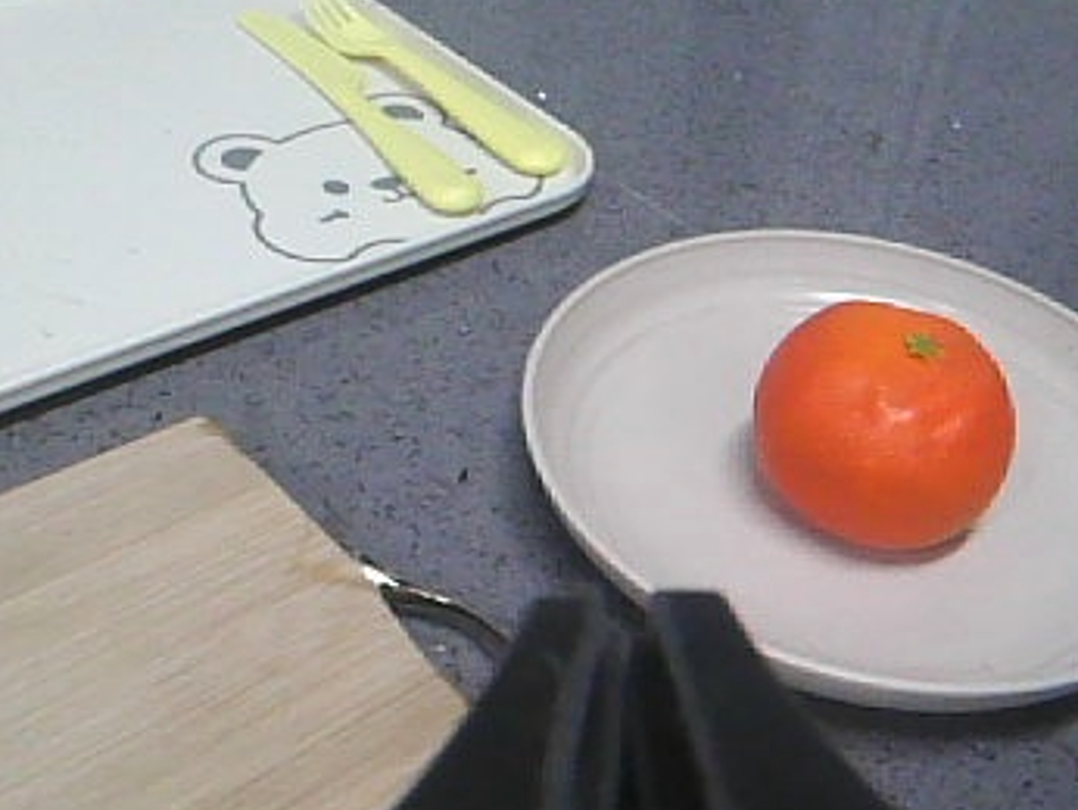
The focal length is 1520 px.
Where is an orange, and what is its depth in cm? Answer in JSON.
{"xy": [880, 406], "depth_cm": 40.2}
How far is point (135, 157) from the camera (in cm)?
55.1
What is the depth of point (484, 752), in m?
0.09
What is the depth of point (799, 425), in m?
0.41
